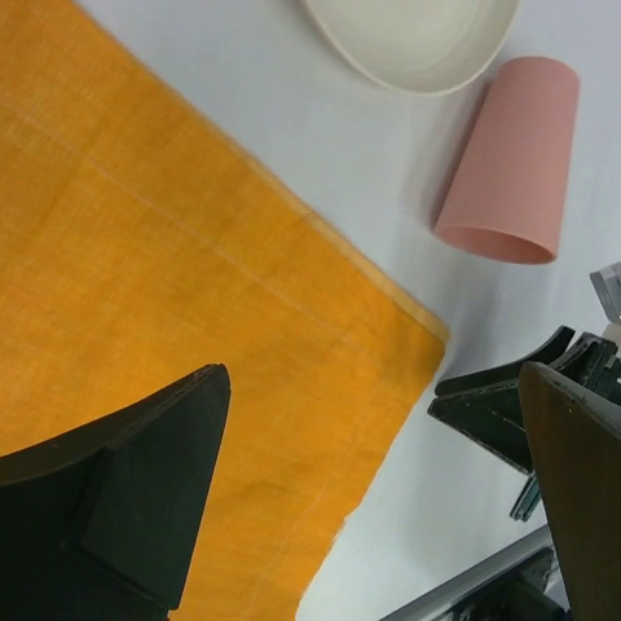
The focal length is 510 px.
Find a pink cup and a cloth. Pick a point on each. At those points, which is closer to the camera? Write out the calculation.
Pink cup: pixel (501, 214), depth ~ 31.8 cm
Cloth: pixel (127, 252), depth ~ 24.1 cm
Depths: 24.1 < 31.8
Closer: cloth
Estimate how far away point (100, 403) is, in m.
0.25
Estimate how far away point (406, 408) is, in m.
0.40
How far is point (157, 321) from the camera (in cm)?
25.8
